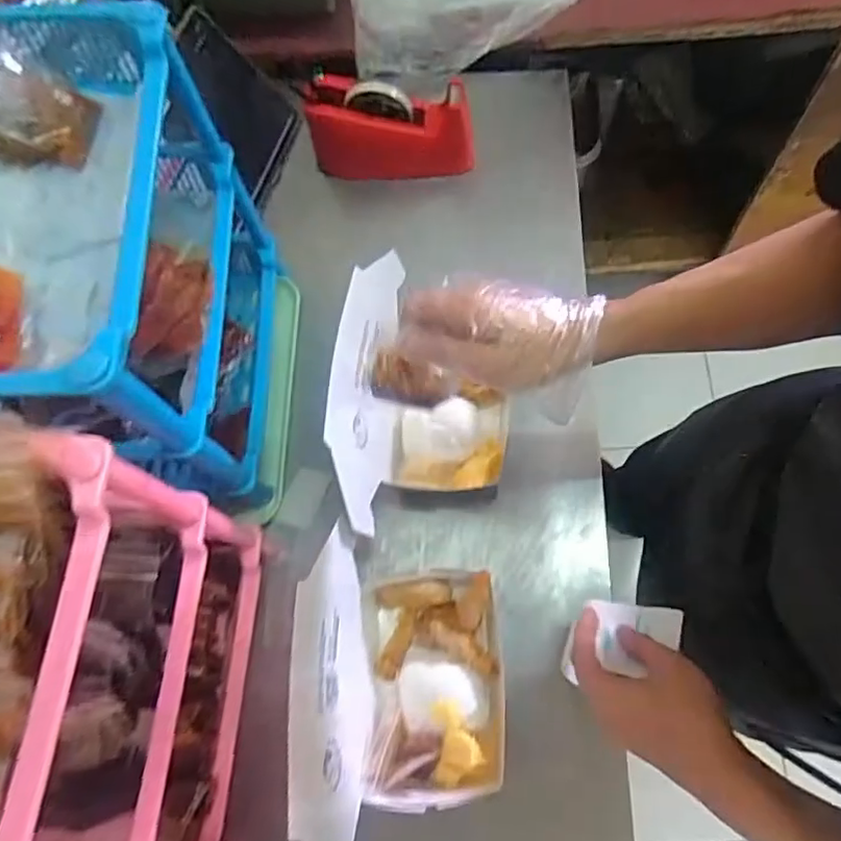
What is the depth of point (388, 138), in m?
0.754
